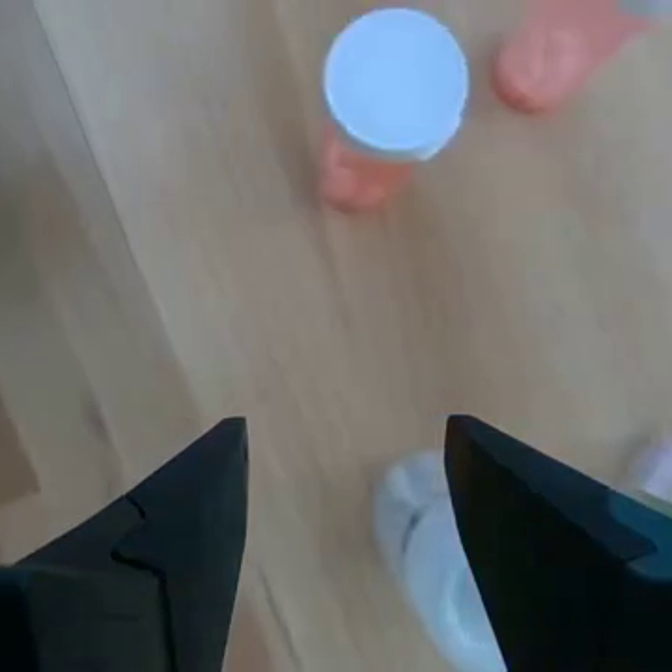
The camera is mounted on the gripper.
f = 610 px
Knock the white cap at pixel (396, 71) into the pink bottle at pixel (575, 30): which way does the pink bottle at pixel (575, 30) go on camera, left or right? -> Right.
Coming at the white cap at pixel (396, 71) from the same side as the pink bottle at pixel (575, 30): is that the left or right in the camera image? -> Right.
